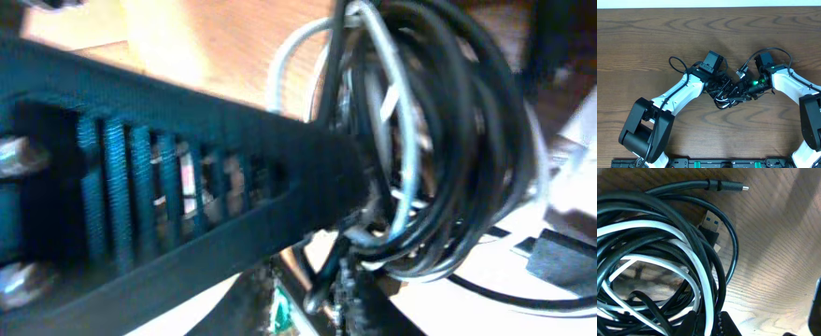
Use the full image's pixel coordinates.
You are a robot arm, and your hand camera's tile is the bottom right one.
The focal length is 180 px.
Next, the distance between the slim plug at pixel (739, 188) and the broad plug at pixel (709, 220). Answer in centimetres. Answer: 3.0
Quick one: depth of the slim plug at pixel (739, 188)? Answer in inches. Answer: 4.8
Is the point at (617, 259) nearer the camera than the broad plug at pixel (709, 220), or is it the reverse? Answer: point at (617, 259)
